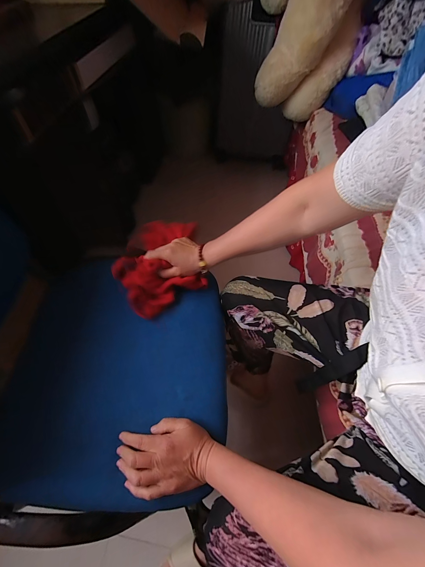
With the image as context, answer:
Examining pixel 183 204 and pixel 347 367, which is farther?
pixel 183 204

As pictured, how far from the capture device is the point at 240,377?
78.9cm

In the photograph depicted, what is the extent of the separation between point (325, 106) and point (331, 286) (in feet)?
3.61

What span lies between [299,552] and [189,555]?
547 mm

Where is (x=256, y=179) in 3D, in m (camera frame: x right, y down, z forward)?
(0.290, -0.702, 1.735)

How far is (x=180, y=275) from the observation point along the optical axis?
510 mm

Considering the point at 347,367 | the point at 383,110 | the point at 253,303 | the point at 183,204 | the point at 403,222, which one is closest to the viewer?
the point at 403,222

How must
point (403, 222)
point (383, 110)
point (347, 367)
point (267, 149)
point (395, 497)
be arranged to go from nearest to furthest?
point (403, 222), point (395, 497), point (347, 367), point (383, 110), point (267, 149)

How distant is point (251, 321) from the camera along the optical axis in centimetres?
49.9

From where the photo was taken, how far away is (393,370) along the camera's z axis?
249mm

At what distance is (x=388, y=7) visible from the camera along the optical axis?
3.351 ft

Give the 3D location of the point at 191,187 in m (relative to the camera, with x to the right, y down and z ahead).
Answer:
(-0.160, -0.660, 1.741)

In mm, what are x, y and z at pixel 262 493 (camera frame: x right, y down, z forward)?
(54, 231, 247)

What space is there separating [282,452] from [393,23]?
5.244ft

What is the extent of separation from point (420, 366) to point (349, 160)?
22.3 cm

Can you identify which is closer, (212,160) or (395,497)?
(395,497)

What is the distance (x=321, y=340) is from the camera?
17.70 inches

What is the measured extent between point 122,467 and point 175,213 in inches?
67.21

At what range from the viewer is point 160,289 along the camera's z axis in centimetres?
49.2

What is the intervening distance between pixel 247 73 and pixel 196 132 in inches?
13.82

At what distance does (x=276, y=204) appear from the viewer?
0.41 m

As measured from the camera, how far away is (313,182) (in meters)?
0.37
